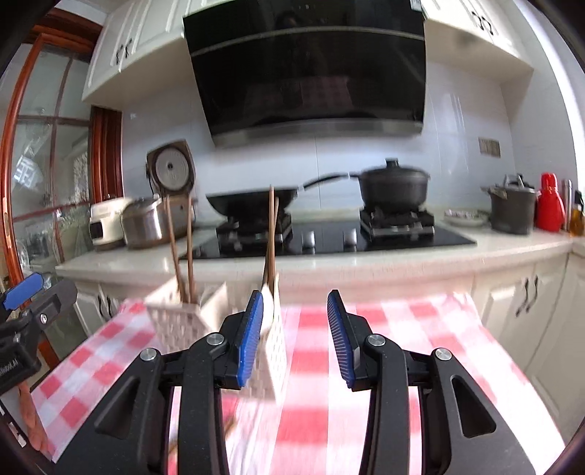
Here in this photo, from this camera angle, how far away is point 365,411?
20.1 centimetres

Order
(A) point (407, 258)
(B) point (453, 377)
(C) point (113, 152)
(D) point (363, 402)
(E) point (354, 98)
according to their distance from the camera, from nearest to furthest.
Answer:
(B) point (453, 377) < (D) point (363, 402) < (A) point (407, 258) < (E) point (354, 98) < (C) point (113, 152)

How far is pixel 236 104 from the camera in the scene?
74.6cm

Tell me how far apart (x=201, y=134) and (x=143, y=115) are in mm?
469

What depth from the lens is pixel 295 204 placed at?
1004mm

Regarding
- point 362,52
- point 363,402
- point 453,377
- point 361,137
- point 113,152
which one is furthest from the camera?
point 113,152

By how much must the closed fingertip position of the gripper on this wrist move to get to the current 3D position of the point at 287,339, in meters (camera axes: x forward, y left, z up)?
(0.232, 0.012, -0.131)

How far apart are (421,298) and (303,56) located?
840 millimetres

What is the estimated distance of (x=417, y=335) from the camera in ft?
1.045

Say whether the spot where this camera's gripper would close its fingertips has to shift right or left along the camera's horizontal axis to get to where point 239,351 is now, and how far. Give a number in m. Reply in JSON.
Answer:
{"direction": "left", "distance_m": 0.020}

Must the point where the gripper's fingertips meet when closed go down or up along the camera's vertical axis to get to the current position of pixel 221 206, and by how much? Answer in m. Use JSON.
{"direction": "up", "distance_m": 0.145}

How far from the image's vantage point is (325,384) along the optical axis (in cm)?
25.5

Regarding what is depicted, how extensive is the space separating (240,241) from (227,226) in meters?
0.064

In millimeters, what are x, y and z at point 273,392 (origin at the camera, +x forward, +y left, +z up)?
(222, 24, -177)

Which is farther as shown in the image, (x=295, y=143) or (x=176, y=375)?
(x=295, y=143)

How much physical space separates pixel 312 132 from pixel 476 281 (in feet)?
2.545

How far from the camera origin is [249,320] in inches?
3.60

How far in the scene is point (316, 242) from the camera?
601 millimetres

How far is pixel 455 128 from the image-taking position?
2.651 feet

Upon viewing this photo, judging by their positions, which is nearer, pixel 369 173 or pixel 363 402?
pixel 363 402

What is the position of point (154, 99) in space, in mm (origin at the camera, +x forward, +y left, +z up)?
(913, 795, 813)

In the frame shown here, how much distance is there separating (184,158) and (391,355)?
1047mm

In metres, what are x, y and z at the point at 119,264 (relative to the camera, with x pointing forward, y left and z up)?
(0.563, 0.561, -0.074)

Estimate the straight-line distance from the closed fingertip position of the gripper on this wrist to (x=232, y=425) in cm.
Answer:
20.4

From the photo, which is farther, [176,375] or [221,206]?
[221,206]

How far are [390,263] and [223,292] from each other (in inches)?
12.27

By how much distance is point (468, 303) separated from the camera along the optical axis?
366 millimetres
